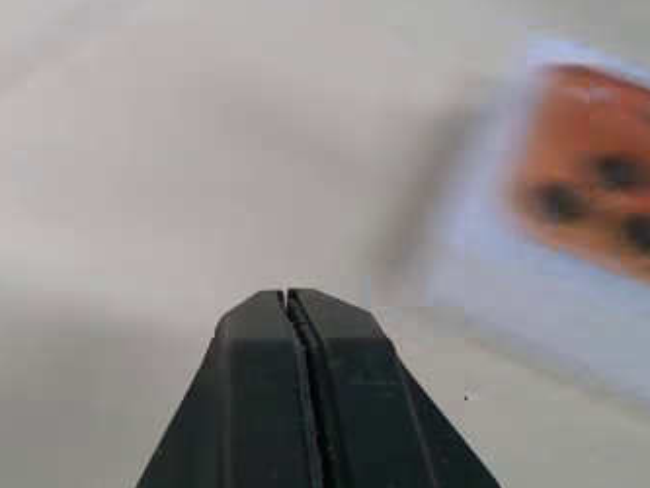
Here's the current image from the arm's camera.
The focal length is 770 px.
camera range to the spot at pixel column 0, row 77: 23 cm
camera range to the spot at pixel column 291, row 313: 9 cm
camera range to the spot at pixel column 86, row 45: 25 cm
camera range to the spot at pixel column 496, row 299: 20 cm
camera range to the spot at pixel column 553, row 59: 26 cm
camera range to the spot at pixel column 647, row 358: 19 cm
